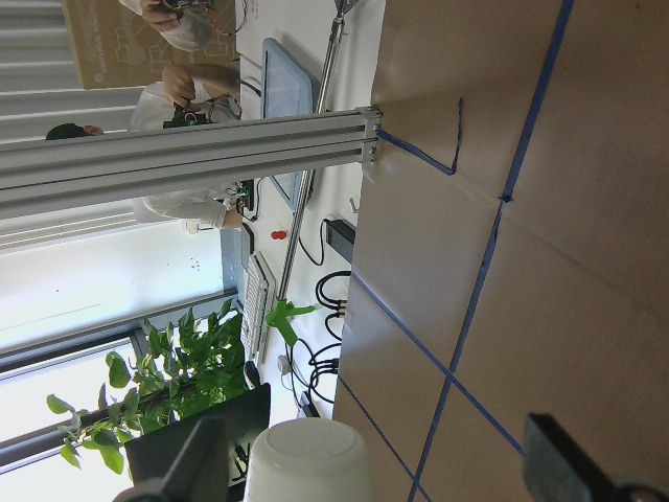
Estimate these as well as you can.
Question: Camera distance of the spot at pixel (x=70, y=204) (cm)? Round it. Digits only.
Answer: 47

Question: What's the camera's distance to the spot at pixel (x=398, y=46) (cm)? Round it. Digits only.
Answer: 56

Question: I'm checking: the spot at pixel (x=239, y=179) further than 140 centimetres from the camera? True or false?
Answer: false

Question: Given the spot at pixel (x=522, y=74) and the spot at pixel (x=258, y=304), return the one farther from the camera.
Answer: spot at pixel (x=258, y=304)

Question: Compare the depth of the spot at pixel (x=336, y=324) and the spot at pixel (x=416, y=87). Which is farther?
Answer: spot at pixel (x=336, y=324)

